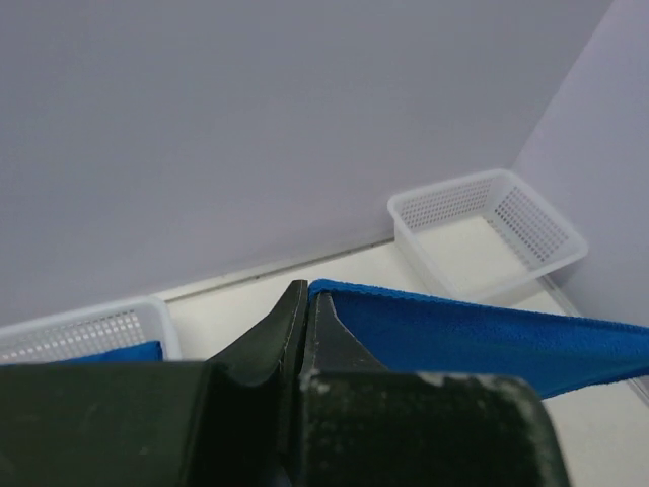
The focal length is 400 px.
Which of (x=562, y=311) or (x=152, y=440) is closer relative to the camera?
(x=152, y=440)

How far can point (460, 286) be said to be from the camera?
814mm

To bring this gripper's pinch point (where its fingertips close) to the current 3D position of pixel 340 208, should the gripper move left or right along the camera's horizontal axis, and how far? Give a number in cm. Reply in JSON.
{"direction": "right", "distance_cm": 3.9}

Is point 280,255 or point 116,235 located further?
point 280,255

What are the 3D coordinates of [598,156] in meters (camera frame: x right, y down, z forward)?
(0.517, -0.171, 0.738)

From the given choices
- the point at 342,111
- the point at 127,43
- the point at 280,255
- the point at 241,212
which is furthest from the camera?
the point at 280,255

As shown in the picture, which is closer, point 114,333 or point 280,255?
point 114,333

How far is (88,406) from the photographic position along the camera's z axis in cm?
3.1

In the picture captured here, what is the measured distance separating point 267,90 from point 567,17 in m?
0.506

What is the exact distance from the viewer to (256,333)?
0.095 metres

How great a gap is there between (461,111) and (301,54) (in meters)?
0.341

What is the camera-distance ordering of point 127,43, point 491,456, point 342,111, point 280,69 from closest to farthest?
1. point 491,456
2. point 127,43
3. point 280,69
4. point 342,111

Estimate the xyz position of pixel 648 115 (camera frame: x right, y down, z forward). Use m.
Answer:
(0.538, -0.219, 0.650)

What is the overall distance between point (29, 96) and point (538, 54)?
73.5cm

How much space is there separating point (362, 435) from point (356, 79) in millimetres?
580

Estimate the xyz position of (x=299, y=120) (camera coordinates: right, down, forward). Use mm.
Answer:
(-32, -181, 566)

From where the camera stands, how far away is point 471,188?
884 mm

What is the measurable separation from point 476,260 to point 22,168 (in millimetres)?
802

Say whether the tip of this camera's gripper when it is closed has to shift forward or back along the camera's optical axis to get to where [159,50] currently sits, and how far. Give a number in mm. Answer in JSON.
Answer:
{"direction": "forward", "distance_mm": 269}

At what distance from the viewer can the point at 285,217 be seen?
721 millimetres

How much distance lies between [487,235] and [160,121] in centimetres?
73.1

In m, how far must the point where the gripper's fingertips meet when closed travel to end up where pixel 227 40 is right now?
0.395

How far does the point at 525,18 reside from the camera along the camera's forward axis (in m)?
0.596

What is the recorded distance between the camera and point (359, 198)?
767 mm

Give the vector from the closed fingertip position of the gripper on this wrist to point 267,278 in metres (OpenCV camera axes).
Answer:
(-0.103, 0.042, 0.632)

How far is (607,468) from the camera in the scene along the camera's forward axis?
624 millimetres

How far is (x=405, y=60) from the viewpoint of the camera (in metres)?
0.561
